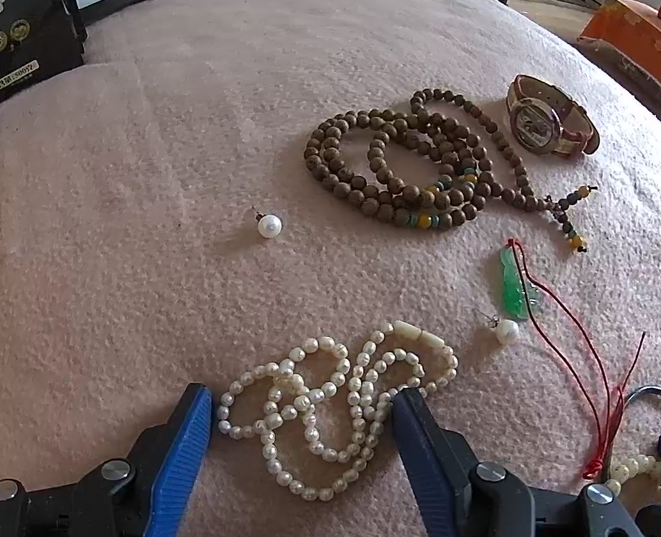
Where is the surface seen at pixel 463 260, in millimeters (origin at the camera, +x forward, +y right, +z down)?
(149, 52, -4)

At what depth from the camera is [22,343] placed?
0.112m

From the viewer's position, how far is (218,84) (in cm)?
20.2

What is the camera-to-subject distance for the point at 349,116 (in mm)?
178

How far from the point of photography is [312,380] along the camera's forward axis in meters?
0.119

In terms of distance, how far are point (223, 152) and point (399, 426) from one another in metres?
0.136

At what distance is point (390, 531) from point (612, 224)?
7.26 inches

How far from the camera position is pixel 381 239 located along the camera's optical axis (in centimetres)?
15.0

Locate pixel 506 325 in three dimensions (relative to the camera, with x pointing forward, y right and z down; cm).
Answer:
(12.9, 6.3, 1.9)

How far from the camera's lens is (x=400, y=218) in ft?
0.495

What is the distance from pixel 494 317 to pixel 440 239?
3.8 cm

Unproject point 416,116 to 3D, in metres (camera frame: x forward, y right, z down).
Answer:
(0.176, 0.042, -0.073)

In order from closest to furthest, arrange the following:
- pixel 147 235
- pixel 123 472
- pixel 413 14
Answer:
1. pixel 123 472
2. pixel 147 235
3. pixel 413 14

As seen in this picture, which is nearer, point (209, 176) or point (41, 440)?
point (41, 440)

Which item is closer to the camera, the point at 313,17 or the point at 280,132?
the point at 280,132

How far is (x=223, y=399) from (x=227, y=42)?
0.770 feet

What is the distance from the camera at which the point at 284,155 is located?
0.560 ft

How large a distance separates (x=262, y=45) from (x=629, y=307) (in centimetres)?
26.3

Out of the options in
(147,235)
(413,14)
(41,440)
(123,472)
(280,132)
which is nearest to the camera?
(123,472)

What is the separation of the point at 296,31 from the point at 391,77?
8.8cm

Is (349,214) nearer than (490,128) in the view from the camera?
Yes

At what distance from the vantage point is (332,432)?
111 mm

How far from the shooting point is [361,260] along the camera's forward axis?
144 millimetres
